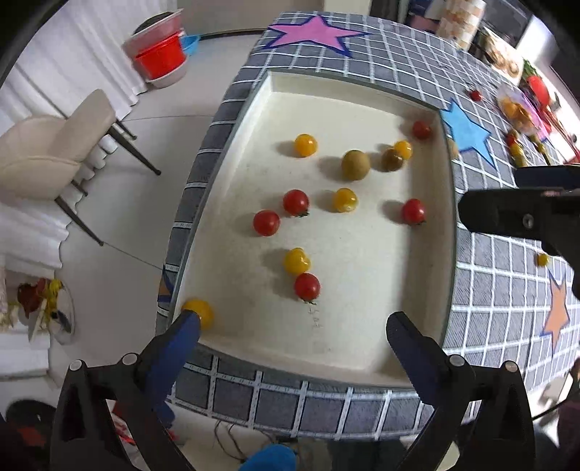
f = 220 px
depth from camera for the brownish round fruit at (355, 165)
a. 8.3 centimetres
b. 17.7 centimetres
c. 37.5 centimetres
b. 17.7 centimetres
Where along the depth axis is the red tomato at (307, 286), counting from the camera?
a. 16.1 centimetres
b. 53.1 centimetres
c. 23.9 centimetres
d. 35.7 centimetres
a. 16.1 centimetres
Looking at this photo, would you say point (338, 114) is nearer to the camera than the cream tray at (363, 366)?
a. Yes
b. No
b. No
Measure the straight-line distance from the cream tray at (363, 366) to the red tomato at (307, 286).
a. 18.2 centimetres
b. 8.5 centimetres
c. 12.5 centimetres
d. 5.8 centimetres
b. 8.5 centimetres
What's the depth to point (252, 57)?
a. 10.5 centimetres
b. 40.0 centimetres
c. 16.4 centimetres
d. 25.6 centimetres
d. 25.6 centimetres
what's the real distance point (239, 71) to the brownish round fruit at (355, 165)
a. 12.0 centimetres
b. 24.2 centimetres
b. 24.2 centimetres
